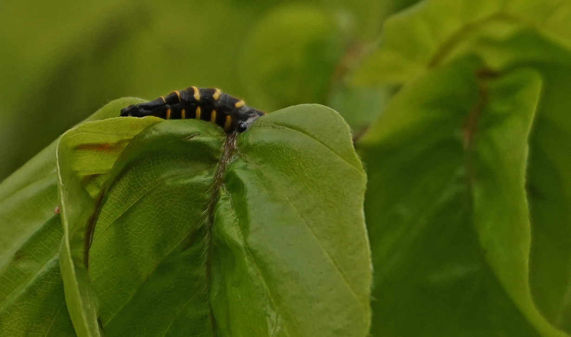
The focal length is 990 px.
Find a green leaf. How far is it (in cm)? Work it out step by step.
Pixel: (222, 231)
Edge pixels: (65, 242), (362, 222)
Size in pixels = √((362 - 65)² + (242 - 222)²) = 298 px
Real size ≈ 4.8 cm
Depth = focal length × real size / size in pixels = 990 × 4.8 / 298 = 15.9 cm
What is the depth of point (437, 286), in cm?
22.8
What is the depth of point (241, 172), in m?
0.164
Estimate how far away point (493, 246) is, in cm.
20.5
